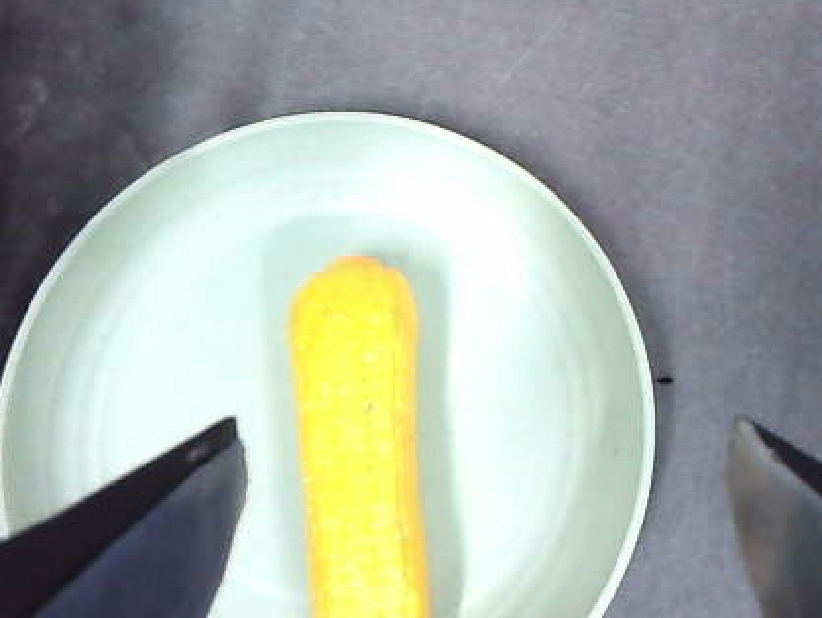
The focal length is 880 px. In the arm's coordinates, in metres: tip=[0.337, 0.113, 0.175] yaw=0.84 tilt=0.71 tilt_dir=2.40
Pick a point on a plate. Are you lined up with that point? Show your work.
Plate: at (101, 331)
Spot straight below the gripper: (478, 517)
Offset right in the image: about -0.126 m
Offset up in the image: about 0.058 m
Image right, in the arm's axes = (cos(yaw), sin(yaw)) = (cos(0.84), sin(0.84)) = (0.667, 0.745)
Image up, in the arm's axes = (-sin(yaw), cos(yaw)) = (-0.745, 0.667)
Move = offset right * image right + offset up * image up = -0.126 * (0.667, 0.745) + 0.058 * (-0.745, 0.667) = (-0.127, -0.055) m
New position = tip + move = (0.337, 0.113) + (-0.127, -0.055) = (0.210, 0.058) m
Length of the move = sqrt((-0.127)^2 + (-0.055)^2) = 0.138 m
Lined up (within 0.02 m)? 0.138 >= 0.02, so no
